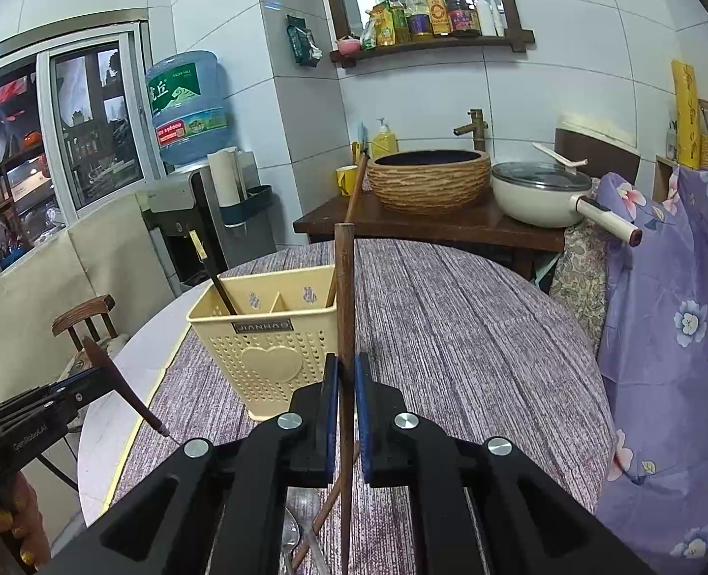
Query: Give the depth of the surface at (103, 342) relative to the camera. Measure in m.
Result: 0.682 m.
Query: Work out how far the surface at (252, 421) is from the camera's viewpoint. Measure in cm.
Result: 31.5 cm.
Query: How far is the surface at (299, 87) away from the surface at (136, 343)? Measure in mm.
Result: 915 mm.
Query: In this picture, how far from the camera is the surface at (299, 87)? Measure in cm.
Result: 85.8 cm.
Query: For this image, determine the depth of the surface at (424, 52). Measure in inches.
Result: 33.1 in.
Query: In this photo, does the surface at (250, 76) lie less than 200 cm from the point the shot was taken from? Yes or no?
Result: Yes.
